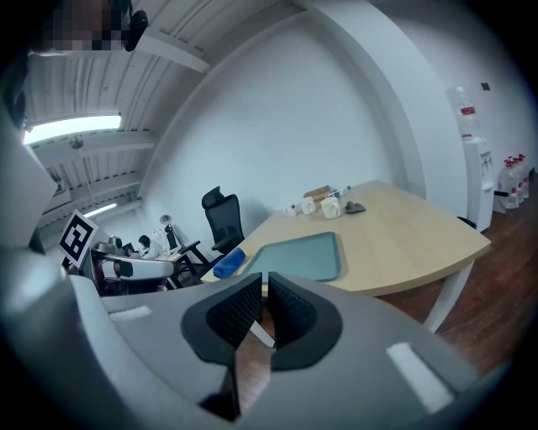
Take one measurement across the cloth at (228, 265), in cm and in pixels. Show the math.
Physical span ≈ 15.9 cm
Endpoints: (215, 277), (243, 252)
Span in pixels = √((243 − 215)² + (277 − 252)²) = 38 px
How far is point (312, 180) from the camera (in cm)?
107.1
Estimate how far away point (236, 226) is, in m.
1.11
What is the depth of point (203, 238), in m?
1.96
